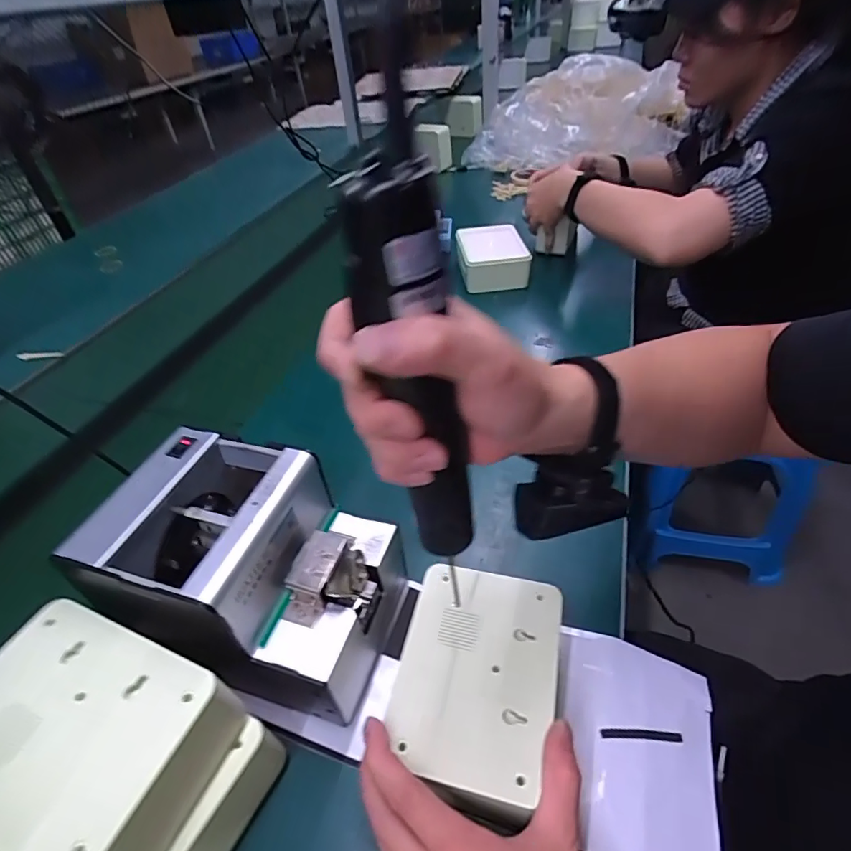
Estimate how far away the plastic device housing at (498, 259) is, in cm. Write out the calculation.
Edge pixels: (457, 259), (532, 259)
Physical size across the line of sight ≈ 12.7 cm
Size in the image = 532 - 457 = 75 px
Focal length ≈ 500 px
Depth = focal length × physical size / size in the image = 500 × 12.7 / 75 = 84.7 cm
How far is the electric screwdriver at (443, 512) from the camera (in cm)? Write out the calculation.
Edge pixels: (400, 163), (455, 603)
Physical size across the line of sight ≈ 21.5 cm
Size in the image = √((455 - 400)² + (603 - 163)²) = 443 px
Depth = focal length × physical size / size in the image = 500 × 21.5 / 443 = 24.3 cm
